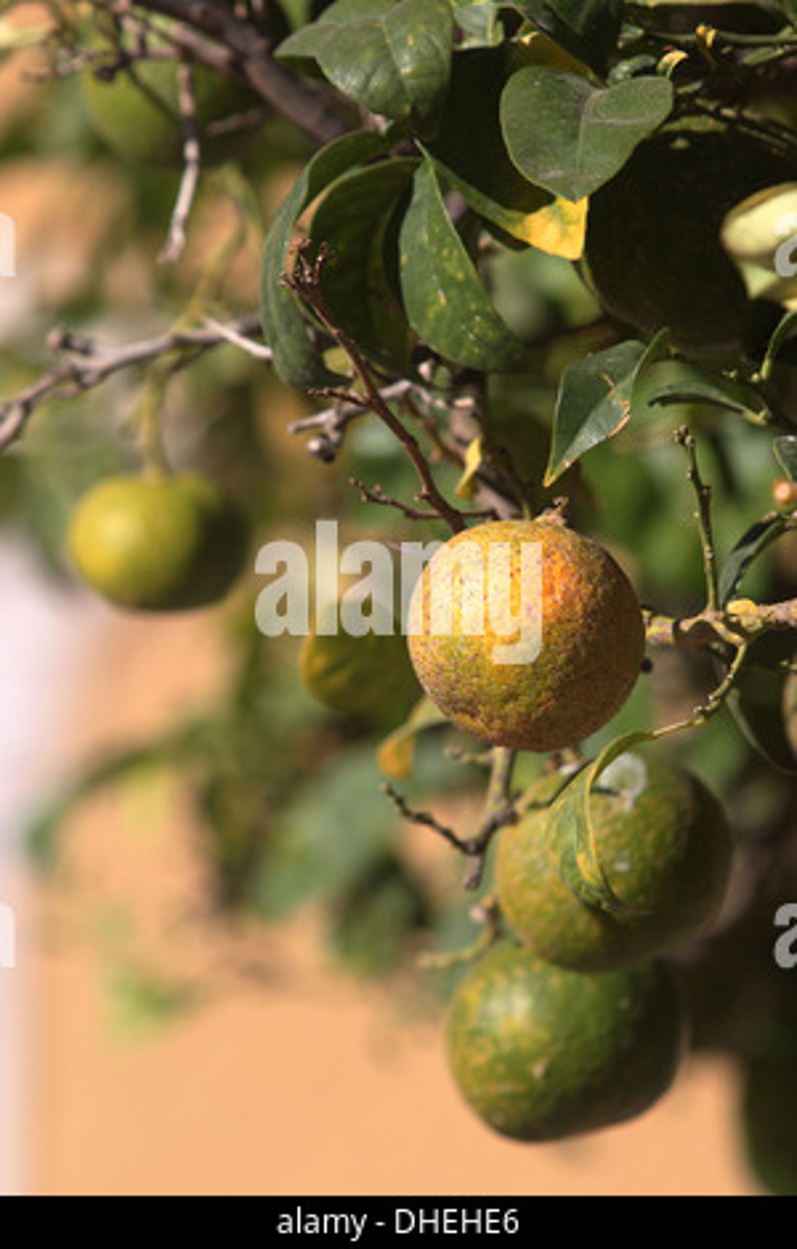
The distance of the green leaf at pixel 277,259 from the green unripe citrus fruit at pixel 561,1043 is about 28.5 centimetres.
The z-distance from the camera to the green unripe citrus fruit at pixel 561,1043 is 79.0 centimetres.
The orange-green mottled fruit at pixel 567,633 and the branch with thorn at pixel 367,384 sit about 9.0 centimetres from each other.
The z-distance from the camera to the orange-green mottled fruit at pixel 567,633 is 61.1 centimetres.
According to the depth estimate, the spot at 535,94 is 63.9 centimetres from the camera.
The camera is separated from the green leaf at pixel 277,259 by 66.5 centimetres.
